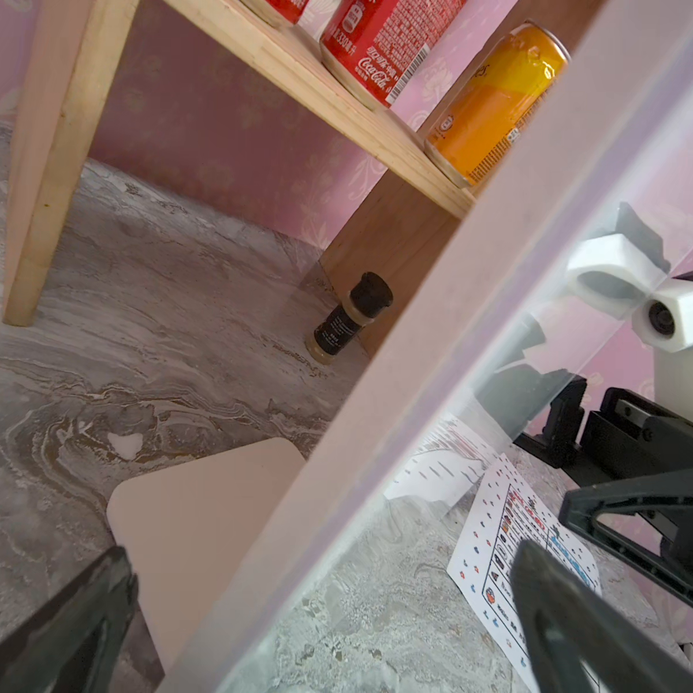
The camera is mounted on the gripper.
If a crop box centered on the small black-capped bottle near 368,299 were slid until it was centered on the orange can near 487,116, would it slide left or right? right
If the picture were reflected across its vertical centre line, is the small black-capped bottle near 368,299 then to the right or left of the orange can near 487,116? right
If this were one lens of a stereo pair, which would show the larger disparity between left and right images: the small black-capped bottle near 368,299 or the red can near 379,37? the red can
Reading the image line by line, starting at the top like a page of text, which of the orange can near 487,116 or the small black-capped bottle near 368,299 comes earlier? the orange can
